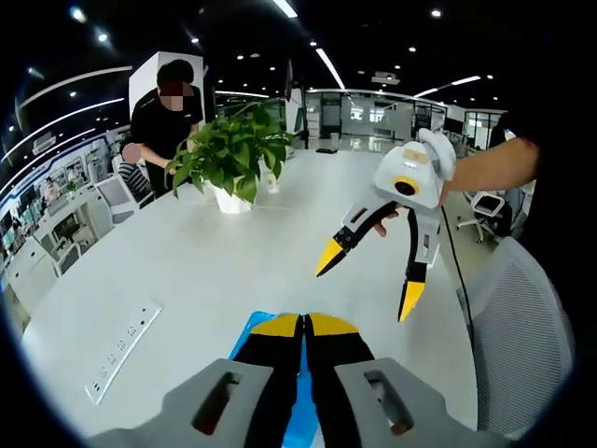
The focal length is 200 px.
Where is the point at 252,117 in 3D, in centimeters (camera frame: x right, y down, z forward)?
(-14.8, -31.8, 50.6)

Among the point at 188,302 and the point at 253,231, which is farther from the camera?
the point at 253,231

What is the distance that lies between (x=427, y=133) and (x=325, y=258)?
186 mm

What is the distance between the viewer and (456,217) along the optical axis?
2052 mm

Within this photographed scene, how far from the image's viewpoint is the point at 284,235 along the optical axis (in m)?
0.51

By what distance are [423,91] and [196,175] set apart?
631.4 cm

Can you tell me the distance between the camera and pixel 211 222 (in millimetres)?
582

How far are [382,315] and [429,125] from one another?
6.06m

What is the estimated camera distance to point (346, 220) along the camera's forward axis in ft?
0.79

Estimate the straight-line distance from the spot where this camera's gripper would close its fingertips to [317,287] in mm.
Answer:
247

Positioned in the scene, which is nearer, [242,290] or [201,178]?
[242,290]

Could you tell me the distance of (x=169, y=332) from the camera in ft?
0.82

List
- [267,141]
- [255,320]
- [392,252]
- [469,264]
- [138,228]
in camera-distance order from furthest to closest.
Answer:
[469,264], [138,228], [267,141], [392,252], [255,320]

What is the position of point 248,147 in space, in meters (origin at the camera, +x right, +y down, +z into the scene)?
(-0.129, -0.185, 0.435)

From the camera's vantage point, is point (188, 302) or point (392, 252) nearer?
point (188, 302)

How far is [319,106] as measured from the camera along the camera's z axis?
201.65 inches

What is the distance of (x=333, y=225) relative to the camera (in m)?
0.54

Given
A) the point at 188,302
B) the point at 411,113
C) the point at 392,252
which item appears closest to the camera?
the point at 188,302

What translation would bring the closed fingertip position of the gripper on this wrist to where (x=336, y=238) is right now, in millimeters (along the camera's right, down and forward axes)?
(37, -43, 120)

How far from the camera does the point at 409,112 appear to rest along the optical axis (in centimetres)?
432.8

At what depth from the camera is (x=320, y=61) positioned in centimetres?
345.1

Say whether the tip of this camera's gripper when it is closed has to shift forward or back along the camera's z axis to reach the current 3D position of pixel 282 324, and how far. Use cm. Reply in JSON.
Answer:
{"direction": "back", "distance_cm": 2.3}

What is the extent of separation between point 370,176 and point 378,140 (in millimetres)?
4765

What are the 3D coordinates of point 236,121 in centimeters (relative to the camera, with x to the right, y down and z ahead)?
(-19.2, -30.1, 49.5)

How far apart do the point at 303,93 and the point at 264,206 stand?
5.249 ft

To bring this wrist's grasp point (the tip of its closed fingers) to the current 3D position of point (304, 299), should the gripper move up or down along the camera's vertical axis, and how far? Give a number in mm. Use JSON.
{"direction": "down", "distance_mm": 72}

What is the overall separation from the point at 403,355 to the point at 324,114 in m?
6.09
